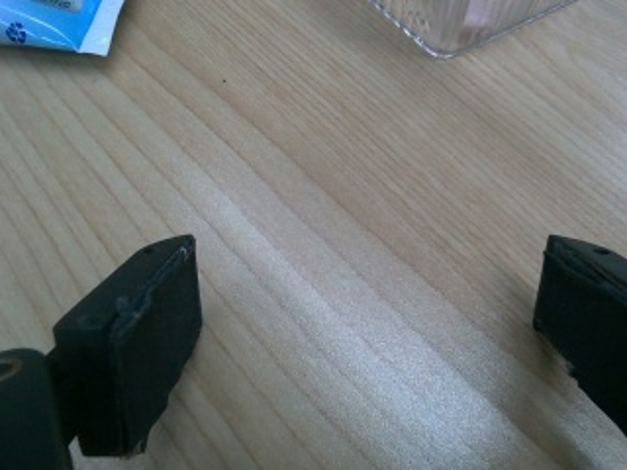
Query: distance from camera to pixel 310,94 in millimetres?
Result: 138
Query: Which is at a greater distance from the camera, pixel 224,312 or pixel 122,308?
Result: pixel 224,312
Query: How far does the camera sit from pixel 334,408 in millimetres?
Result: 93
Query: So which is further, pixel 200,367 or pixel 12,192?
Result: pixel 12,192
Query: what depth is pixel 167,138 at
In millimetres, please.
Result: 132
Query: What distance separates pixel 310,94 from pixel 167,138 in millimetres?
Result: 47
